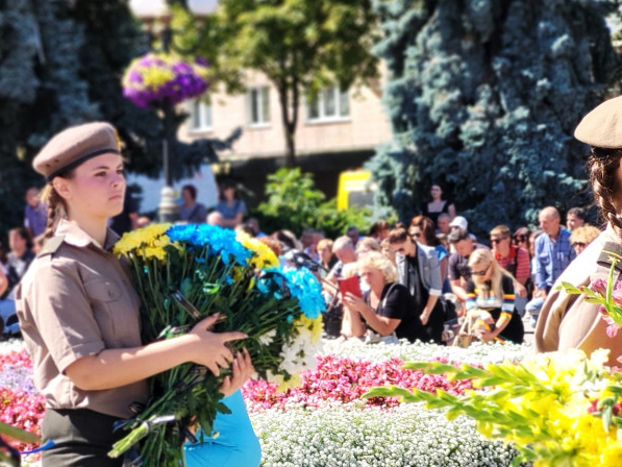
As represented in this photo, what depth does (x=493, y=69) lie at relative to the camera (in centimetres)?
2403

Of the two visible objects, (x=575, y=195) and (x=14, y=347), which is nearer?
(x=14, y=347)

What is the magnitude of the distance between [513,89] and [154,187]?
8470 millimetres

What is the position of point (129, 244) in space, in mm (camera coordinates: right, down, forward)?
(-557, 34, 4183)

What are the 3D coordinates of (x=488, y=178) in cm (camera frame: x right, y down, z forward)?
(303, -94, 2359)

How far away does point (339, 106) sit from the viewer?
155 ft

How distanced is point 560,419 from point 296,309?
54.5 inches

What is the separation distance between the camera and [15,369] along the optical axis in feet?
40.3

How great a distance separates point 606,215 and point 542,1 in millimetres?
20300

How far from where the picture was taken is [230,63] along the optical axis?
42467 mm

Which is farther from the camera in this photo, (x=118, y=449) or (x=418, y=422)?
(x=418, y=422)

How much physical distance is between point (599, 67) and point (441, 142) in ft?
9.98

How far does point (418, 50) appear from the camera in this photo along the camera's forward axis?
24450 mm

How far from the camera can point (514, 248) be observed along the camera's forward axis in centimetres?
1720

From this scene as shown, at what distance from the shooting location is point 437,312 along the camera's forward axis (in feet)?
45.8

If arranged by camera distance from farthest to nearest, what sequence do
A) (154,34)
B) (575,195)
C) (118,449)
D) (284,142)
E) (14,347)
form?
(284,142), (575,195), (154,34), (14,347), (118,449)

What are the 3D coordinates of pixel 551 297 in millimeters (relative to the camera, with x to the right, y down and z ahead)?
(634, 169, 3636)

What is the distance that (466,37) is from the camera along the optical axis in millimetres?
24267

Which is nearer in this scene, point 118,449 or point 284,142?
point 118,449

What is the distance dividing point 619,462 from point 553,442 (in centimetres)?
16

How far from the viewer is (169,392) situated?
401cm

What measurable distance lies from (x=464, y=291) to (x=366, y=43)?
27.2 m

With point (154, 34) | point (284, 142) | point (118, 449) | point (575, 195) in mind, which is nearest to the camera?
point (118, 449)
